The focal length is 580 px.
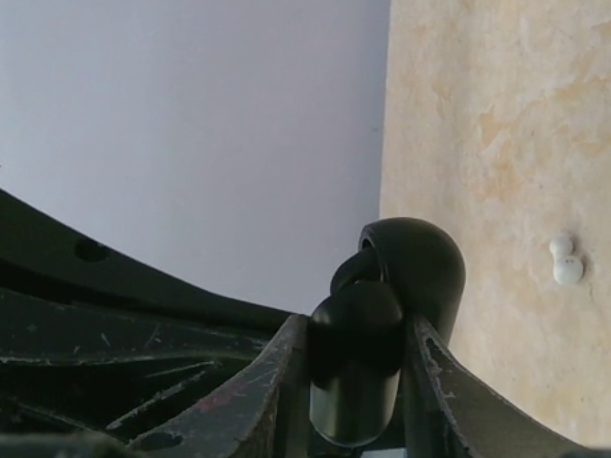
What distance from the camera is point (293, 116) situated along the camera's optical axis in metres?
0.785

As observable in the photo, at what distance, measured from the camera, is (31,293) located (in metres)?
0.169

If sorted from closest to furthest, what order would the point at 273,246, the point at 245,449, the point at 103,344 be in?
1. the point at 245,449
2. the point at 103,344
3. the point at 273,246

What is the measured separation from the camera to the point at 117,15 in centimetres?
73.5

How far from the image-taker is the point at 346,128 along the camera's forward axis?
796 millimetres

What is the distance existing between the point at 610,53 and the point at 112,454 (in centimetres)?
30.9

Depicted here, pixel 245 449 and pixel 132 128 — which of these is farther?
pixel 132 128

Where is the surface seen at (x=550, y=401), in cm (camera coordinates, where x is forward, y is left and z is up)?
(33.2, -14.9, -10.5)

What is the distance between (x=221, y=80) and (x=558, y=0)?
0.511 m

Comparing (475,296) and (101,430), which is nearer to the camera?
(101,430)

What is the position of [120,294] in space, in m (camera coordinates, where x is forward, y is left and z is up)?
(0.171, 0.052, -0.019)

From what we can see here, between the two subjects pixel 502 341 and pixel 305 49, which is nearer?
pixel 502 341

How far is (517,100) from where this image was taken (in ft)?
1.240

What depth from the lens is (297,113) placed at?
2.571ft

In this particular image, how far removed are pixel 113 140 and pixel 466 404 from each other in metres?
0.751

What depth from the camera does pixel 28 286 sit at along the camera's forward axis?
168mm

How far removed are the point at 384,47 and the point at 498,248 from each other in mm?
451

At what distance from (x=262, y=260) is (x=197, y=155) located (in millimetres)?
170

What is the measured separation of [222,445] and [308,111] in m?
0.738

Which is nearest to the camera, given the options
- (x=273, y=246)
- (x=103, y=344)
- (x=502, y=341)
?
(x=103, y=344)

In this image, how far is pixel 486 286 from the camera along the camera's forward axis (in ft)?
1.403

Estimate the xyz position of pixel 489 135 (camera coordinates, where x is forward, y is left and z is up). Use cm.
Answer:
(42.4, -13.9, 7.1)

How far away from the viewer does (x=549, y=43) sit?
0.336 metres
